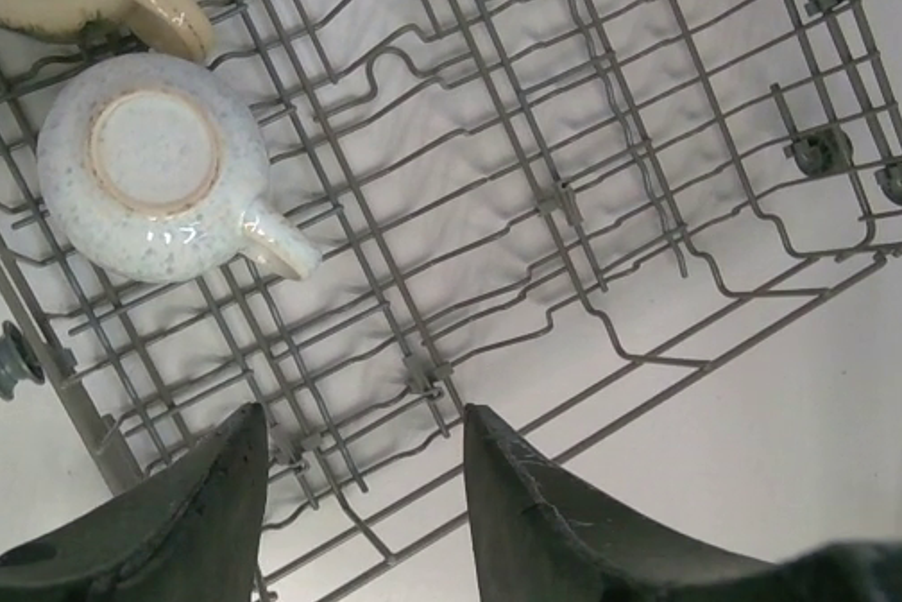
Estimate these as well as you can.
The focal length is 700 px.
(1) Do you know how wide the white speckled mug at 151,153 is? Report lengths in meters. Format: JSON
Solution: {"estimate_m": 0.088}
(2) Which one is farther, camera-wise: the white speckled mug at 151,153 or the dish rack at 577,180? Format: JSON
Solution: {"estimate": "dish rack"}
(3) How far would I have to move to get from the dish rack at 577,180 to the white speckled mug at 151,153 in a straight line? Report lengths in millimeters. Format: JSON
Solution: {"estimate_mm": 259}
